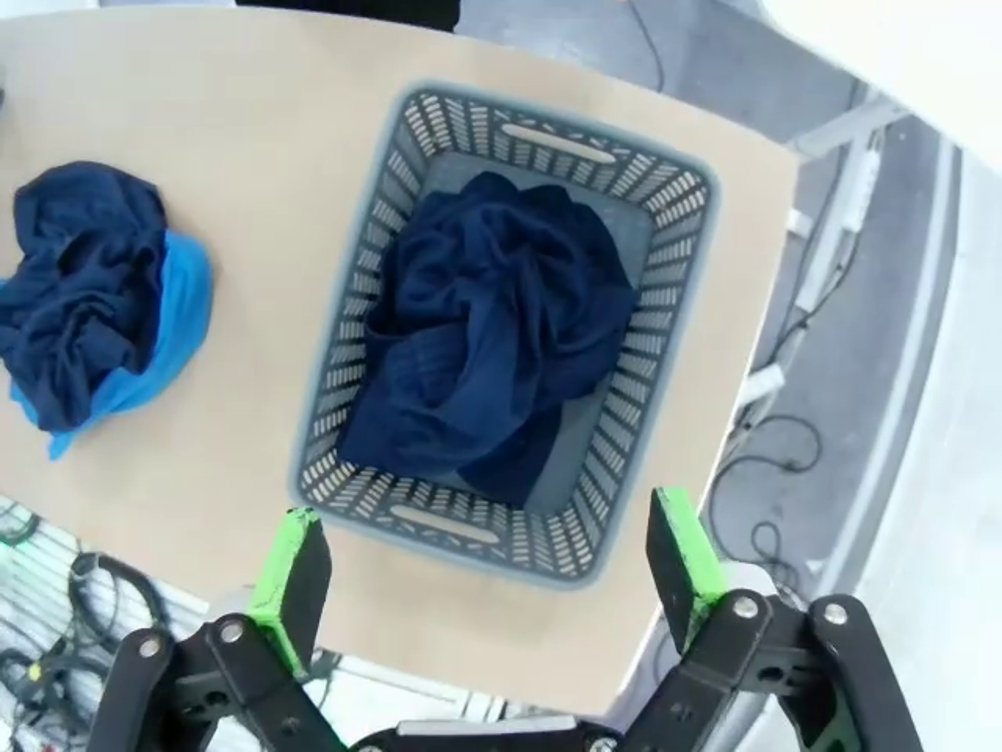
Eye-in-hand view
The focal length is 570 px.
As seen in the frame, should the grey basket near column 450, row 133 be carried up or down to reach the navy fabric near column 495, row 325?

down

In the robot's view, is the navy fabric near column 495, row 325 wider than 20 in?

no

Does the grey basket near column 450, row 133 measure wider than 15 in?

no

